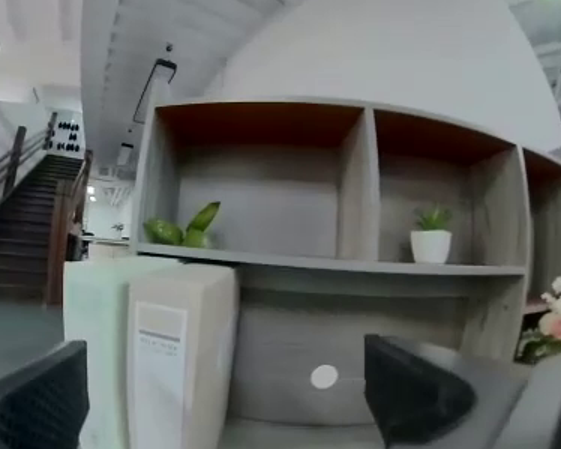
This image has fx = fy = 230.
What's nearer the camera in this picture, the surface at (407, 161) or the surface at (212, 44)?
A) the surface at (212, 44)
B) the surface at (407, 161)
B
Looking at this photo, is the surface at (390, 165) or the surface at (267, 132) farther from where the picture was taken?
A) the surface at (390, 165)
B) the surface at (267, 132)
A
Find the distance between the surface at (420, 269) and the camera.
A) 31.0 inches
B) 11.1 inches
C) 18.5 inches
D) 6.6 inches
B
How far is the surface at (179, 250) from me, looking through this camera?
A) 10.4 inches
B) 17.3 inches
A
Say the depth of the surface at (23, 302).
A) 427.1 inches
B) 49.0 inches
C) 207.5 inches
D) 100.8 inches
B
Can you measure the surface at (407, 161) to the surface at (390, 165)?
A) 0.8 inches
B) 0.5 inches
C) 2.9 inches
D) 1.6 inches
D
